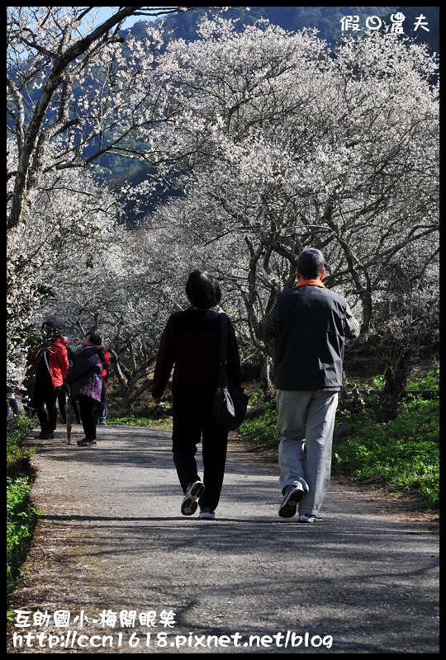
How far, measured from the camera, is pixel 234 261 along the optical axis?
24.5 meters

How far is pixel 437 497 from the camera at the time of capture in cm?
786

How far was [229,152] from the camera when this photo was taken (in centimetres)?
1463

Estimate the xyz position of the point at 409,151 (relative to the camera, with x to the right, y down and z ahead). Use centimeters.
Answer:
(376, -361, 1639)

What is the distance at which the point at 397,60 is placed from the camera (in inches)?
799

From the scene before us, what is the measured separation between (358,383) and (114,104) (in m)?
11.6

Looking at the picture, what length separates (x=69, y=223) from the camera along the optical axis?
19906mm

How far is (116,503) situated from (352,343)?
758 cm

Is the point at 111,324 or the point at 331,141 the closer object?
the point at 331,141

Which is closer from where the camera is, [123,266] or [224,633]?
[224,633]

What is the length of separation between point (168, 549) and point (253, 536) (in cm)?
74

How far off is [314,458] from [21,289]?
6418 mm

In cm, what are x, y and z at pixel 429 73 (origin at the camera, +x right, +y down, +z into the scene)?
(551, -685, 2172)

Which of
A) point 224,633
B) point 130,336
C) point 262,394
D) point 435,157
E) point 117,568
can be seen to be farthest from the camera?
point 130,336

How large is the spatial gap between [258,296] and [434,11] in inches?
1483

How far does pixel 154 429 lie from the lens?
22.1 meters

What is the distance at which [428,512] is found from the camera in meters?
7.67

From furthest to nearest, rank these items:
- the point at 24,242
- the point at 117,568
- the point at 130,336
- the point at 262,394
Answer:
the point at 130,336 → the point at 262,394 → the point at 24,242 → the point at 117,568

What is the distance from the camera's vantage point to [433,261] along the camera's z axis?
1953cm

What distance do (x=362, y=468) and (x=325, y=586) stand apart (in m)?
6.62

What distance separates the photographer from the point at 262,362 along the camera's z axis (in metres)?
26.0

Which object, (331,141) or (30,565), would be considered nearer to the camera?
(30,565)

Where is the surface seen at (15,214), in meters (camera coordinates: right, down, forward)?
(-2.41, -1.35, 9.45)
